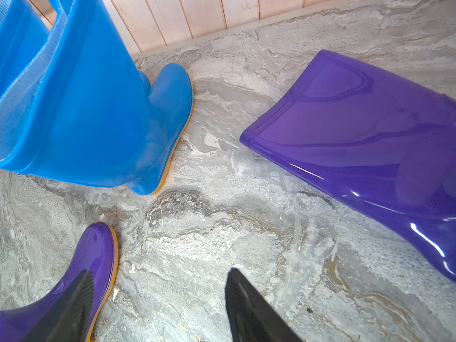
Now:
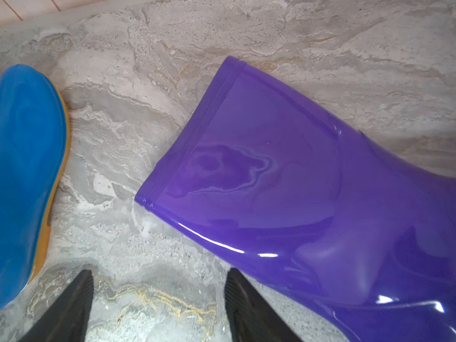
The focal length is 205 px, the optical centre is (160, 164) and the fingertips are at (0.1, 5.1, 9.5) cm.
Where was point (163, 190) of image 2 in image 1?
[262, 132]
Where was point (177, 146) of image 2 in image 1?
[275, 107]
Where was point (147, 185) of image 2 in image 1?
[249, 128]
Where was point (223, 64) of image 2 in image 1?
[317, 55]
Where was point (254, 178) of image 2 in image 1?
[339, 126]
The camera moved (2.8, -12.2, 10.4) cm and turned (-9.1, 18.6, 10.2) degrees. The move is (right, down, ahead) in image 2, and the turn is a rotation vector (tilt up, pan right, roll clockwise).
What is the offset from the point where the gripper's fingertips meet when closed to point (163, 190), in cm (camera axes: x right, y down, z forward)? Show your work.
Same point in image 1: (262, 132)
Lens distortion: small
Corrected for the turn = (262, 132) rotated by (9.1, -18.6, -10.2) degrees = (182, 91)
Parallax in y = 91 - 190 = -99 px
Pixels from centre = 91 - 164 = -73 px
Depth = (focal length · move down - pixels from centre · move ahead) / parallax = (205 · (-12.2) - (-73) · 10.4) / (-99) = (-2501 - (-759.2)) / (-99) = -1741.8 / (-99) = 17.6 cm
Right of the camera = (x - centre x) · depth / focal length = (163 - 160) · 17.6 / 205 = 0.3 cm
Down from the camera = (y - centre y) · depth / focal length = (190 - 164) · 17.6 / 205 = 2.2 cm
From the fingertips = (right, down, depth) - fingertips = (0.3, 2.2, 17.6) - (0.1, 5.1, 9.5) = (0.2, -2.9, 8.1) cm
Is that point where the fingertips would close? no
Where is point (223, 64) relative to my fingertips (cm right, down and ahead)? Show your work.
Same point in image 1: (317, 55)
Lens distortion: small
Corrected for the turn = (317, 55) rotated by (9.1, -18.6, -10.2) degrees = (219, 12)
Parallax in y = 12 - 64 = -52 px
Pixels from centre = 12 - 164 = -152 px
Depth = (focal length · move down - pixels from centre · move ahead) / parallax = (205 · (-12.2) - (-152) · 10.4) / (-52) = (-2501 - (-1580.8)) / (-52) = -920.2 / (-52) = 17.7 cm
Right of the camera ≈ 5.5 cm
Down from the camera ≈ -8.1 cm
From the fingertips = (right, down, depth) - fingertips = (5.5, -8.1, 17.7) - (0.1, 5.1, 9.5) = (5.4, -13.2, 8.2) cm
Is that point where the fingertips would close? no
